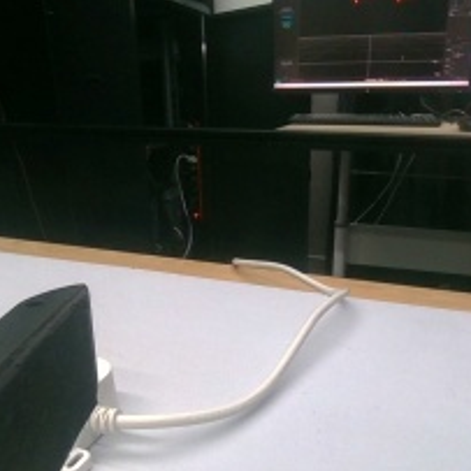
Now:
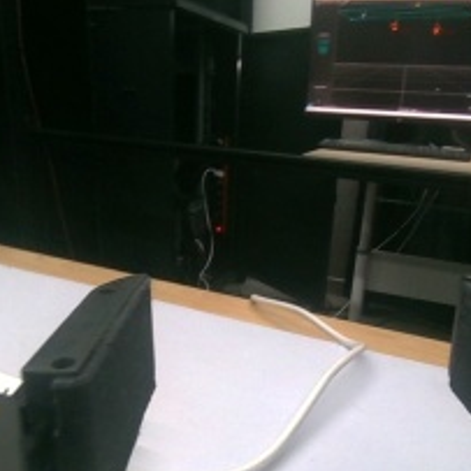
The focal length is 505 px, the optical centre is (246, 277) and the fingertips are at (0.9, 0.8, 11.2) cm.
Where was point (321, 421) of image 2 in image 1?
[309, 359]
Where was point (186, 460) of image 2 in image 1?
[178, 401]
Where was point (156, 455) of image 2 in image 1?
[148, 399]
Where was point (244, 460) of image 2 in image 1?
[236, 397]
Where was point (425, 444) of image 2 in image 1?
[413, 372]
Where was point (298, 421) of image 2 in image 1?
[285, 361]
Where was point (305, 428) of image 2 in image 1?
[293, 366]
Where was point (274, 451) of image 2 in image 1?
[265, 388]
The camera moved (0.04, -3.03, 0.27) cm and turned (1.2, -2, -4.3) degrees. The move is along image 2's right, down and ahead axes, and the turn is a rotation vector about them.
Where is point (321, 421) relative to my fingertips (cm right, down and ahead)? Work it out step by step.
Same point in image 1: (309, 359)
Lens distortion: small
Corrected for the turn = (309, 359) rotated by (-1.2, 2, 4.3) degrees = (320, 376)
Shift in y = 376 - 421 = -45 px
Pixels from centre = 376 - 277 = 99 px
Depth = (focal length · move down - pixels from centre · move ahead) / shift = (505 · (-3.03) - 99 · 0.27) / (-45) = (-1530.15 - 26.73) / (-45) = -1556.88 / (-45) = 34.6 cm
Right of the camera = (x - centre x) · depth / focal length = (321 - 246) · 34.6 / 505 = 5.1 cm
Down from the camera = (y - centre y) · depth / focal length = (421 - 277) · 34.6 / 505 = 9.9 cm
Offset = (right, down, depth) - fingertips = (5.1, 9.9, 34.6) - (0.9, 0.8, 11.2) = (4.2, 9.1, 23.4) cm
Between the fingers? no
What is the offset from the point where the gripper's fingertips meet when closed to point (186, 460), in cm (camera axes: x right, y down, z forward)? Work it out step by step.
Same point in image 1: (178, 401)
Lens distortion: small
Corrected for the turn = (178, 401) rotated by (-1.2, 2, 4.3) degrees = (186, 407)
Shift in y = 407 - 460 = -53 px
Pixels from centre = 407 - 277 = 130 px
Depth = (focal length · move down - pixels from centre · move ahead) / shift = (505 · (-3.03) - 130 · 0.27) / (-53) = (-1530.15 - 35.1) / (-53) = -1565.25 / (-53) = 29.5 cm
Right of the camera = (x - centre x) · depth / focal length = (186 - 246) · 29.5 / 505 = -3.5 cm
Down from the camera = (y - centre y) · depth / focal length = (460 - 277) · 29.5 / 505 = 10.7 cm
Offset = (right, down, depth) - fingertips = (-3.5, 10.7, 29.5) - (0.9, 0.8, 11.2) = (-4.4, 9.9, 18.3) cm
Between the fingers? no
